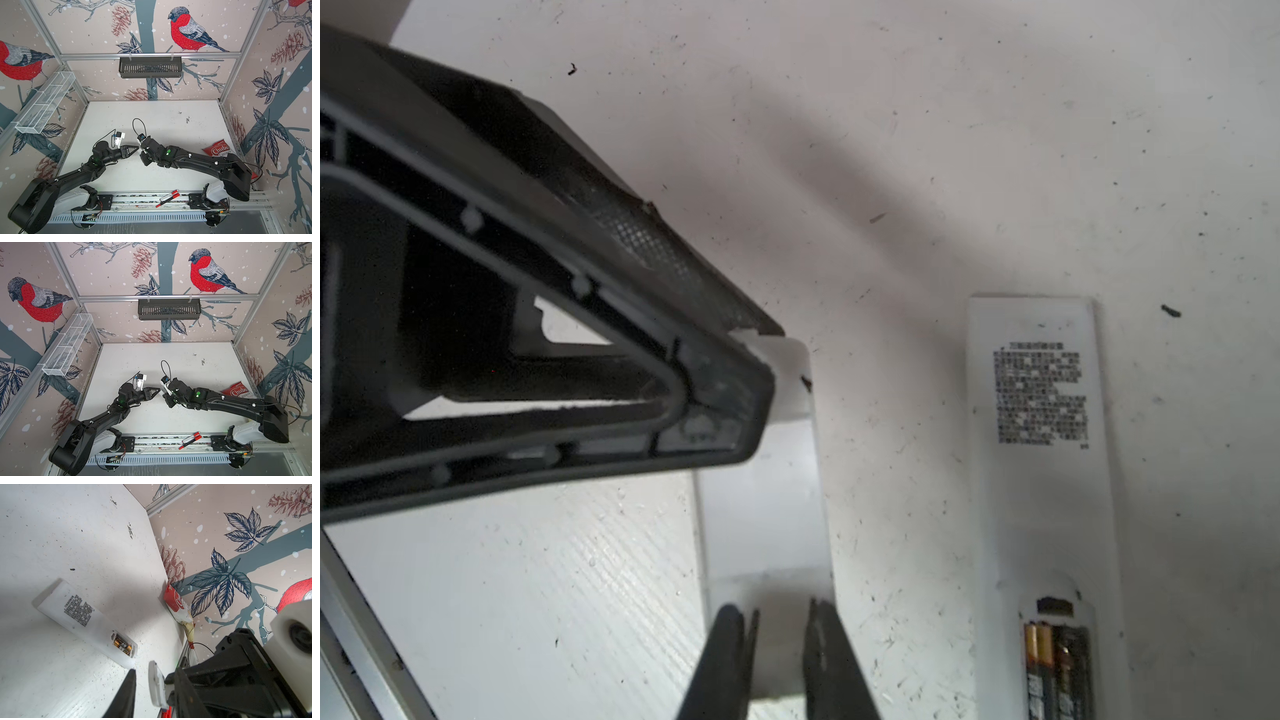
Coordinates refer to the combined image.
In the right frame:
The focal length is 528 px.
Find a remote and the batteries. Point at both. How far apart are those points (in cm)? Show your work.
Remote: at (1044, 486), depth ~ 19.4 cm
Batteries: at (1062, 705), depth ~ 17.5 cm
Gap in the image plane ~ 6.3 cm
Depth gap = 19.4 - 17.5 = 1.9 cm
Straight-line distance = sqrt(gap in the image plane**2 + depth gap**2) = sqrt(6.3**2 + 1.9**2) = 6.6 cm
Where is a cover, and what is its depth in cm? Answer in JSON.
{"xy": [764, 517], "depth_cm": 9.7}
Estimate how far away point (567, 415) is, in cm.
8.3
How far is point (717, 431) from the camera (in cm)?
8.3
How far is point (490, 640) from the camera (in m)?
0.23
